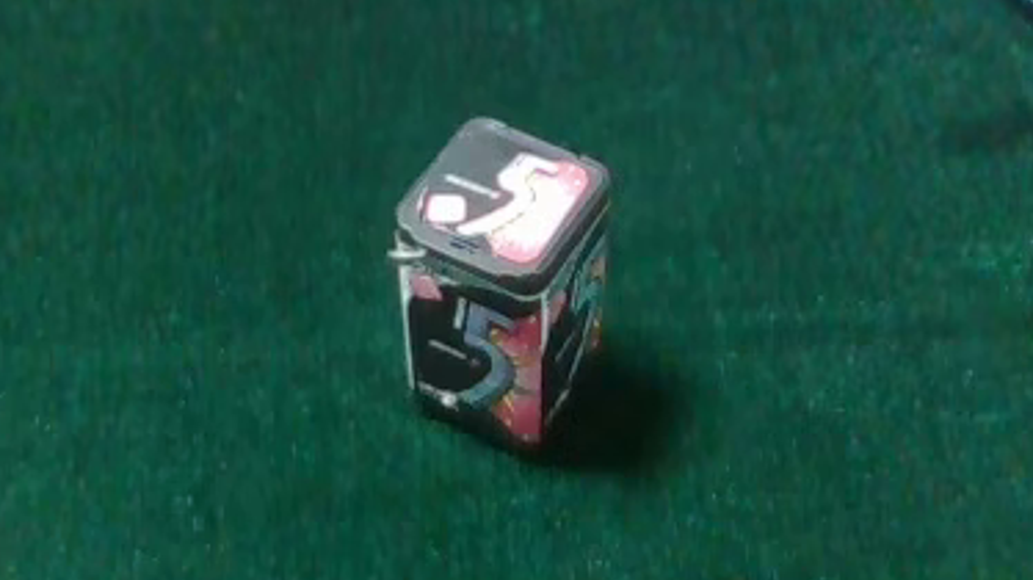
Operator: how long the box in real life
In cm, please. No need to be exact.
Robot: 8 centimeters
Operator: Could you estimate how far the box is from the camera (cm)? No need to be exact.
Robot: 40 centimeters
